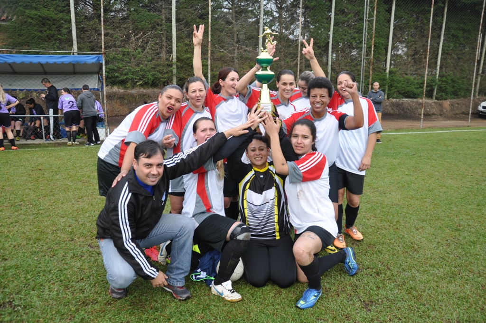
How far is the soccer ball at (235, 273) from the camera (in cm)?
289.6
